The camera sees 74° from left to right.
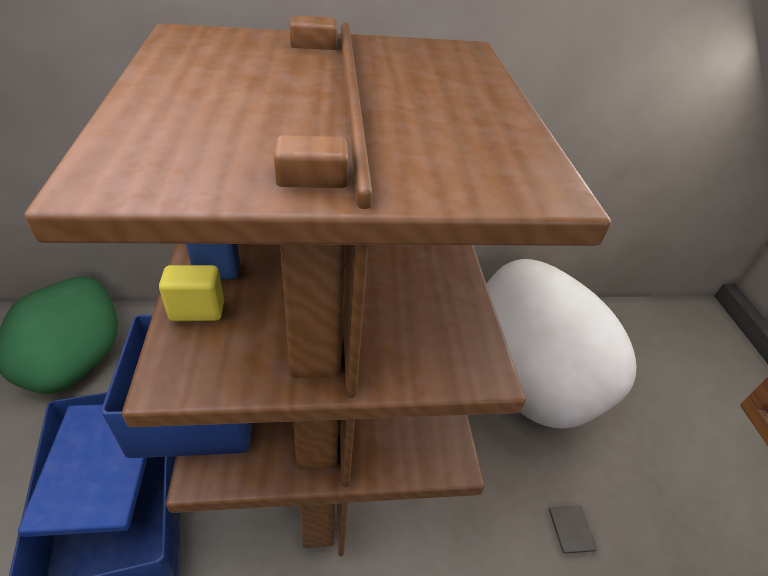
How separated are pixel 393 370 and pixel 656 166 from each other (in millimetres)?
1667

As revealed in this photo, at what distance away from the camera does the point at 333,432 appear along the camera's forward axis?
3.802 ft

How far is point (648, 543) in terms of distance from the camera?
1733mm

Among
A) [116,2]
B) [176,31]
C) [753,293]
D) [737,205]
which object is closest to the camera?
[176,31]

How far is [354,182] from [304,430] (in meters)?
0.641

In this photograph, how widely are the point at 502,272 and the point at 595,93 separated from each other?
74.7 centimetres

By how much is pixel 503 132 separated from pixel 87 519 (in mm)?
1456

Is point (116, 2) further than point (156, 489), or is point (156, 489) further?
point (156, 489)

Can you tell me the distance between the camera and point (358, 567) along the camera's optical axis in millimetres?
1605

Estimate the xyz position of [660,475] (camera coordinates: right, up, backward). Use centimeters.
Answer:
(104.1, -70.6, -192.1)

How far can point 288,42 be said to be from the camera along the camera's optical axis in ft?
3.648

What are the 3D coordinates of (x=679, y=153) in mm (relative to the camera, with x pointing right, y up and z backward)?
(1196, 544, -2064)

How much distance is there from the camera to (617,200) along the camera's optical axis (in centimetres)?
220.1

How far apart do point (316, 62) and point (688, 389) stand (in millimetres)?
2096

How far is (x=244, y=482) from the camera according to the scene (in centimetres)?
123.3

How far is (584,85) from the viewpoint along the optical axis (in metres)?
1.827

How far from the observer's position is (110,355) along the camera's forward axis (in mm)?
2111

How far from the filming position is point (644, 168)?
2.099m

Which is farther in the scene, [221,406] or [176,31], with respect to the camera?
[176,31]

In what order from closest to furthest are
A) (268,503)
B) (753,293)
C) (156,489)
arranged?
(268,503), (156,489), (753,293)

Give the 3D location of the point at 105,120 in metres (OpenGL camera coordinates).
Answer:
(-0.436, 0.262, -0.798)

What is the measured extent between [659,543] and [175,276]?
1.773 metres

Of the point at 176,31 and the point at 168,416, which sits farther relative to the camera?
the point at 176,31
